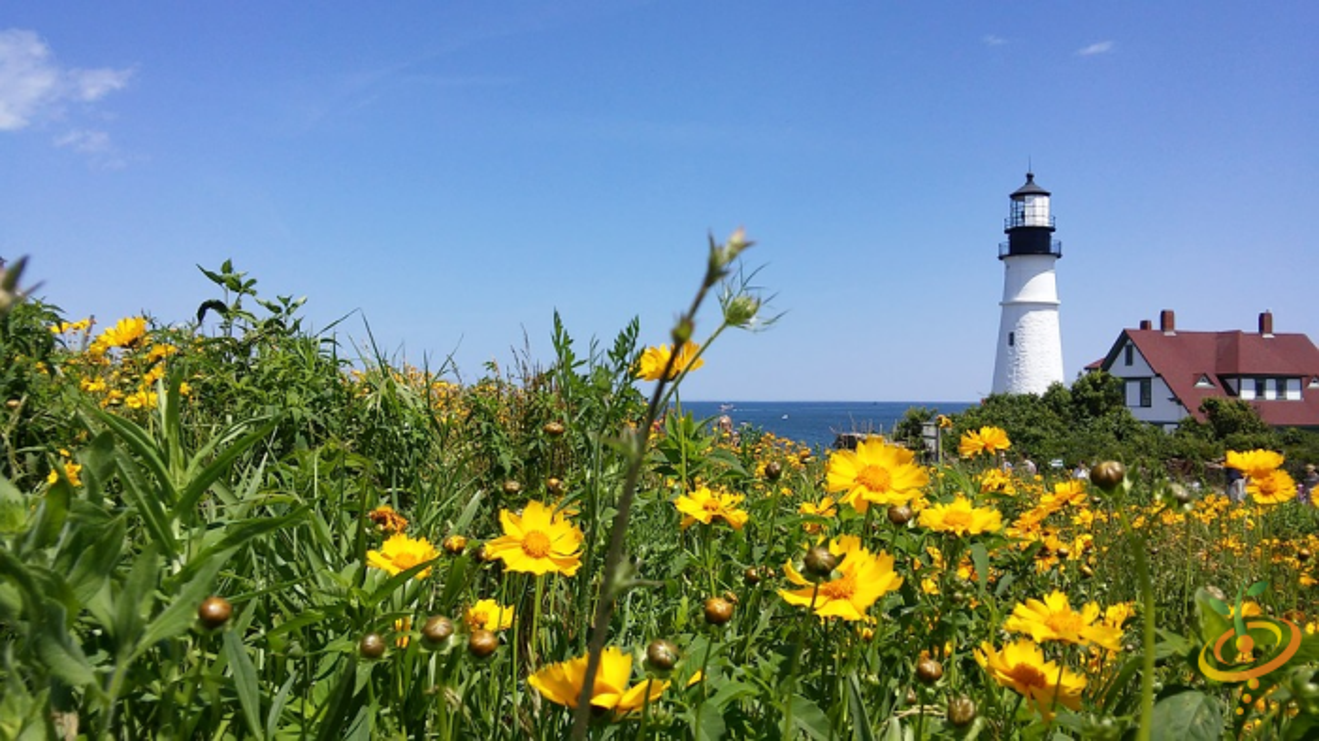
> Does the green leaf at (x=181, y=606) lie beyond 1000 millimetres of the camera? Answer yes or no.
No
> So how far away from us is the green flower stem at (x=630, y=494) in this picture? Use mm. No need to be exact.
446 millimetres
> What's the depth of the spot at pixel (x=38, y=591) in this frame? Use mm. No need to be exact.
552 millimetres
